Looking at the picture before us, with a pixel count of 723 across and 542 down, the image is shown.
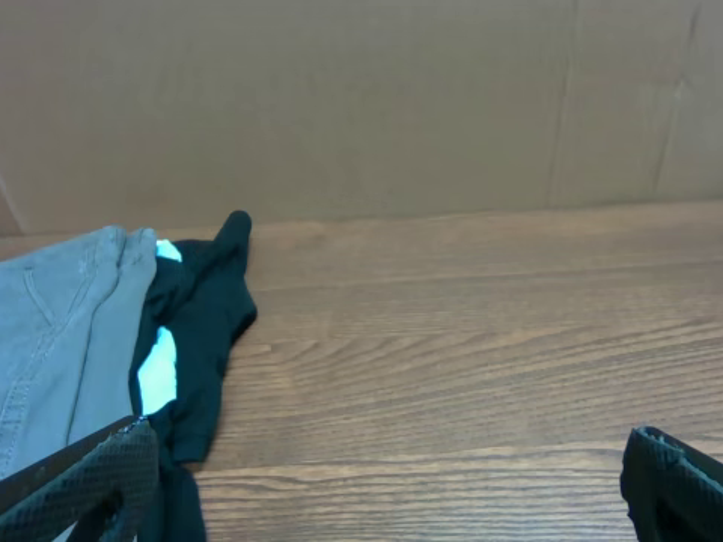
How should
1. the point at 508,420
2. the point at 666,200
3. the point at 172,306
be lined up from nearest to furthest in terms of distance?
the point at 508,420 → the point at 172,306 → the point at 666,200

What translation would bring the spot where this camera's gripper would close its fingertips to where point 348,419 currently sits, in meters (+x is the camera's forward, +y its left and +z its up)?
(0.236, 0.014, -0.066)

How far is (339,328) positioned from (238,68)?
1.038 ft

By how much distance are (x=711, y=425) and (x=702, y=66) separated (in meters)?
0.449

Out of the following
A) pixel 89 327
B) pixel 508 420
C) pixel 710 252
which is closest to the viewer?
pixel 508 420

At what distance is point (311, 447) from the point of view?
1.025ft

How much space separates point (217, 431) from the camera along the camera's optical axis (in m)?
0.330

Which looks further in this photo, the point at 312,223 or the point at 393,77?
the point at 312,223

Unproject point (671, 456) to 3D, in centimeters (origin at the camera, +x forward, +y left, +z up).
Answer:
(7.7, -5.1, -3.1)

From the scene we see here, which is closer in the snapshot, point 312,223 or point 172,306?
point 172,306

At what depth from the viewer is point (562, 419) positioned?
31.5 centimetres

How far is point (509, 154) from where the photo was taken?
0.589 meters

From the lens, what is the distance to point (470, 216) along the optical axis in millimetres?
615

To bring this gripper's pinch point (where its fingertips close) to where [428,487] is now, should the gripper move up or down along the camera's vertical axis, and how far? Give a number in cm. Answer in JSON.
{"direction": "down", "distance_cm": 9.1}

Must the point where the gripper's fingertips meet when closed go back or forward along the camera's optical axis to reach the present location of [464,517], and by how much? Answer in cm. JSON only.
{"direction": "forward", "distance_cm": 16.7}

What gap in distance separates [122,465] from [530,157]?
1.932 feet

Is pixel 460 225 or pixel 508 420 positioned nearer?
pixel 508 420

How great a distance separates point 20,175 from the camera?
1.981ft

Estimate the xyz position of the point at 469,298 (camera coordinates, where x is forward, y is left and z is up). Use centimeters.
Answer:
(45.1, -10.1, -2.6)

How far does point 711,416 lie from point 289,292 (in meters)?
0.355

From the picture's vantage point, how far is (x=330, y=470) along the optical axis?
0.296 m

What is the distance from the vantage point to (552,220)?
58.7cm

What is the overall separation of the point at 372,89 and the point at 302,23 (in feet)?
0.326

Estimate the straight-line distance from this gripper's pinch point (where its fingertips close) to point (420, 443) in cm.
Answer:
22.9

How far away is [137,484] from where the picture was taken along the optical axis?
92mm

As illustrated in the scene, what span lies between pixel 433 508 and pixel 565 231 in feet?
1.300

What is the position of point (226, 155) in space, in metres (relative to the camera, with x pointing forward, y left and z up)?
(0.590, 0.158, 0.136)
